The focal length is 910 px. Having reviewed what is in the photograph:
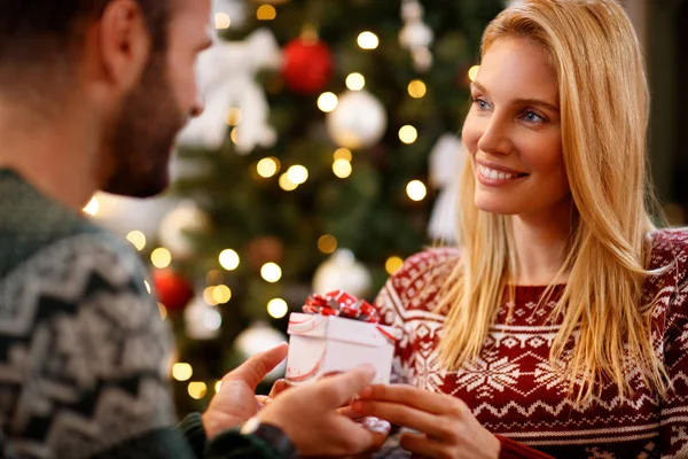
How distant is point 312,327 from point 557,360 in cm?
55

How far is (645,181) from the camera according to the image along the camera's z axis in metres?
1.90

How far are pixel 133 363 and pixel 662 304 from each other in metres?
1.16

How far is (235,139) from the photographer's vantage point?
150 inches

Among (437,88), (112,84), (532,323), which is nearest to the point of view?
(112,84)

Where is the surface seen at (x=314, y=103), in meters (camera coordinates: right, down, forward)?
(-0.13, -0.55, 3.98)

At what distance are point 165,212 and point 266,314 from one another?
36.1 inches

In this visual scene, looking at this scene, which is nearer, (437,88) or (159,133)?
(159,133)

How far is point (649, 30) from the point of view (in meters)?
4.57

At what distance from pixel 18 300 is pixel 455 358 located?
3.62ft

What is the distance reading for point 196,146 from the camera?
384 centimetres

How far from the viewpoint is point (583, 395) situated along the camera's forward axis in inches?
66.7

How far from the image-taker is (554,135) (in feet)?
5.73

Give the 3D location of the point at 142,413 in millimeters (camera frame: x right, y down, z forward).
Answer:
(-204, 187, 924)

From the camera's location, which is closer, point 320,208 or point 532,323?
point 532,323

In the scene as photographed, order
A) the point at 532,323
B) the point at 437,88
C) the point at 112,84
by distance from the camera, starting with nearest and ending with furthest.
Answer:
the point at 112,84
the point at 532,323
the point at 437,88

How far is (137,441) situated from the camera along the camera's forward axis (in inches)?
36.4

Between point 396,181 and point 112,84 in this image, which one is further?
point 396,181

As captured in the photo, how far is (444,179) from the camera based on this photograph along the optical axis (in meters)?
3.54

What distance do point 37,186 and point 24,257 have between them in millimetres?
91

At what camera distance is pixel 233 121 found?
382cm

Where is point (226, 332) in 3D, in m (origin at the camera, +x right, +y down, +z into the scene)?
(-0.51, 0.45, 3.97)

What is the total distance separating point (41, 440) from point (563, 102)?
3.84ft
